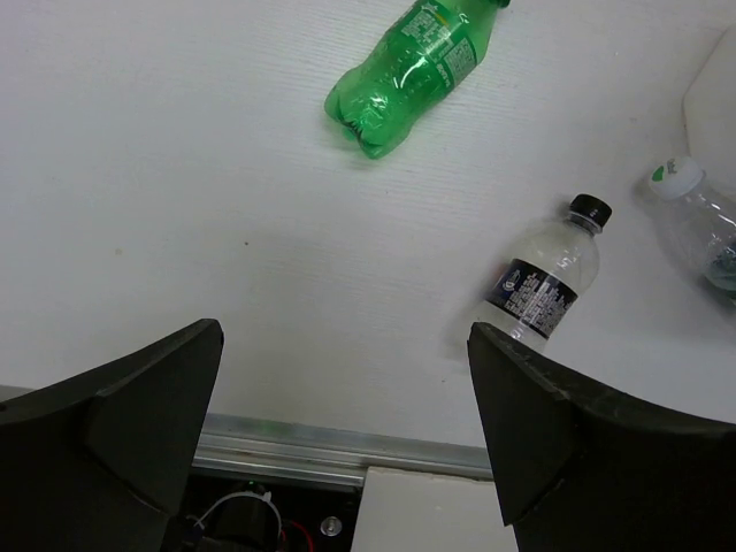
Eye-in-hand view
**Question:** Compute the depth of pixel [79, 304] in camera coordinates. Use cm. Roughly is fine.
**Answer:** 37 centimeters

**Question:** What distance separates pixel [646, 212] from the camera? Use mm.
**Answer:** 379 millimeters

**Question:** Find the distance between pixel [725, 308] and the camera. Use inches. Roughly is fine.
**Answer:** 16 inches

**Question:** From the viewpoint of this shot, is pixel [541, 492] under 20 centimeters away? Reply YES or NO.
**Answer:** YES

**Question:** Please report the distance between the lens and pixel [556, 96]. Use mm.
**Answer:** 357 millimeters

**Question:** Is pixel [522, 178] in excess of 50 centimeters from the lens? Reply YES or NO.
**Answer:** NO

